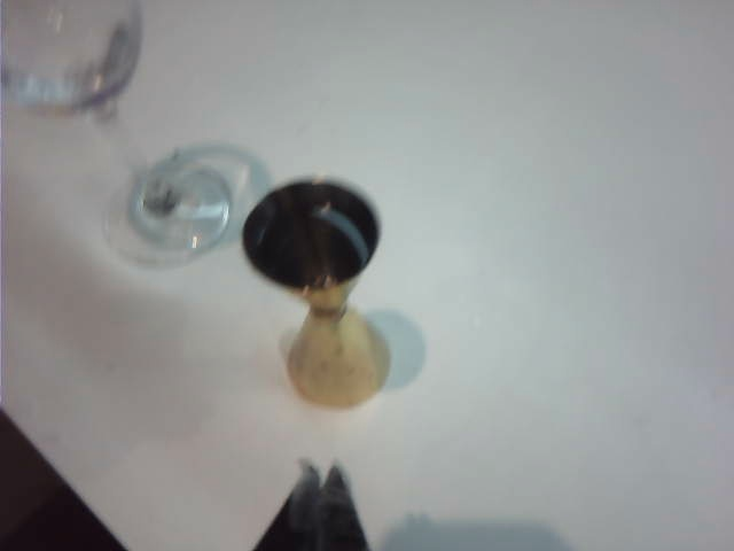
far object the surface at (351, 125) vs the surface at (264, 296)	the surface at (351, 125)
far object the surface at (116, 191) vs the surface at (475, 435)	the surface at (116, 191)
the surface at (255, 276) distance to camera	29.6 cm
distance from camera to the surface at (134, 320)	28.4 cm
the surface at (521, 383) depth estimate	26.5 cm
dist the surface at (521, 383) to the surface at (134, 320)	20.7 cm
